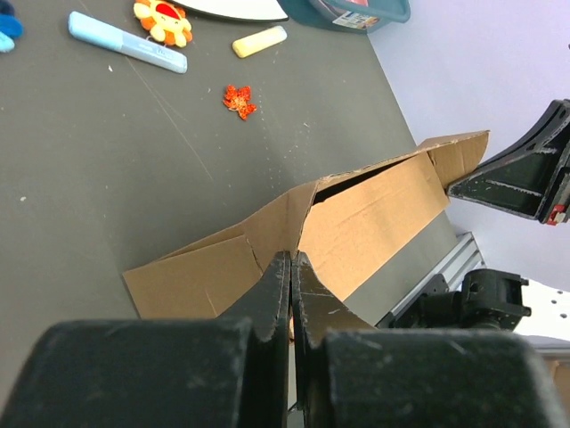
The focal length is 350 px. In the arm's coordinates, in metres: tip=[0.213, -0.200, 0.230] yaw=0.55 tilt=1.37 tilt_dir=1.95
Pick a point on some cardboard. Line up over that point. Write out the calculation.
Cardboard: pixel (353, 218)
Where the gripper would land: (216, 288)
Offset right in the image ≈ 0.066 m
Offset up in the image ≈ 0.045 m
Image right, in the arm's axes = (cos(yaw), sin(yaw)) = (cos(0.55), sin(0.55)) = (0.853, 0.523)
Image up, in the arm's axes = (-sin(yaw), cos(yaw)) = (-0.523, 0.853)
Move = offset right * image right + offset up * image up = 0.066 * (0.853, 0.523) + 0.045 * (-0.523, 0.853) = (0.033, 0.073) m
New position = tip + move = (0.213, -0.200) + (0.033, 0.073) = (0.246, -0.127) m
Length of the move = sqrt(0.033^2 + 0.073^2) = 0.080 m
Lined up before the move (within 0.02 m)? 0.080 >= 0.02, so no
